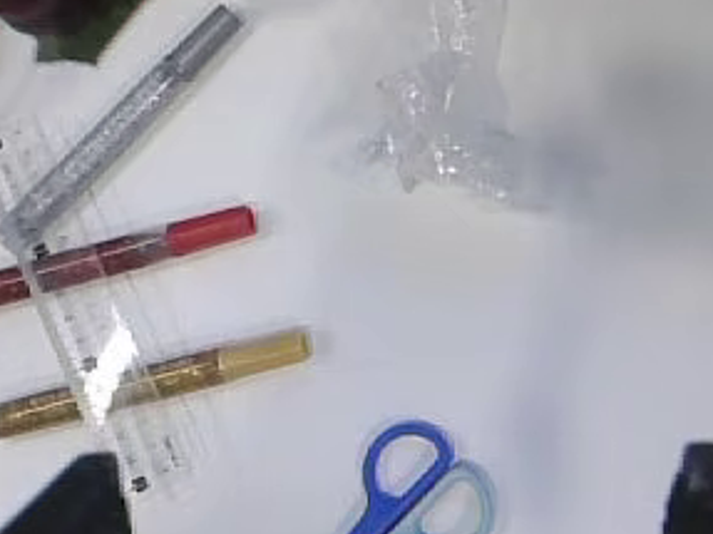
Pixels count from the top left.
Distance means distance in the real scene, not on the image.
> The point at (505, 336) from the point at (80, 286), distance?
about 170 millimetres
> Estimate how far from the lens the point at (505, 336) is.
about 449 millimetres
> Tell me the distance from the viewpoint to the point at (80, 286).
about 489 millimetres
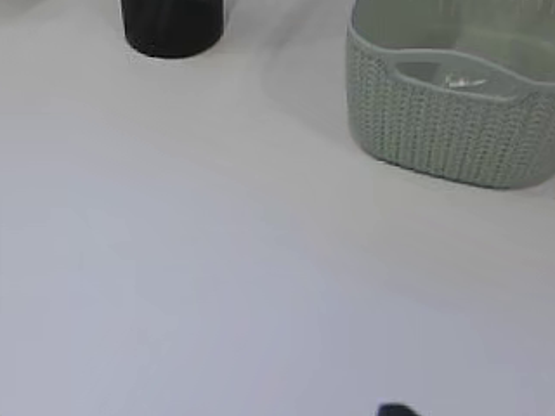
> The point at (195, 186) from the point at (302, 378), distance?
about 164 millimetres
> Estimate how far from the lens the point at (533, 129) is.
about 512 millimetres
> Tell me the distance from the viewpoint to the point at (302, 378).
about 448 millimetres
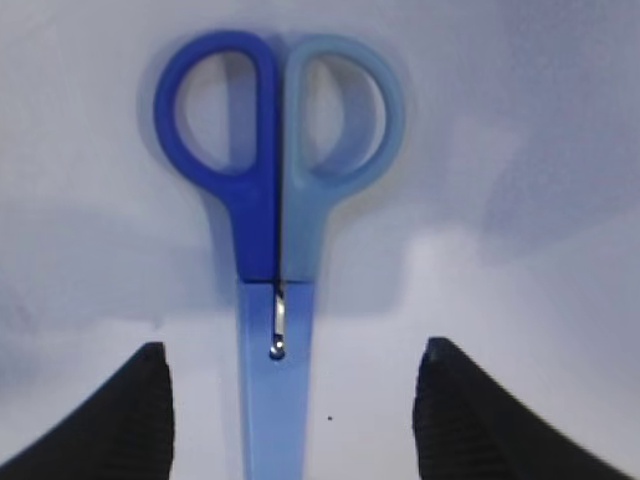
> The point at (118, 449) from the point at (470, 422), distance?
about 51 millimetres
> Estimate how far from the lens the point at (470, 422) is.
about 91 millimetres
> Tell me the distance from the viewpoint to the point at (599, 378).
about 163 millimetres
